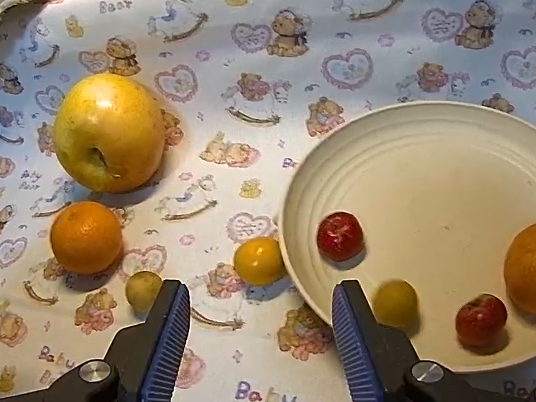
From the viewpoint of someone looking back toward the camera, is the cream plate at x=439, y=185 on their right or left?
left
Is the strip of image to the left of the cream plate at x=439, y=185 wider than the strip to its right?
yes
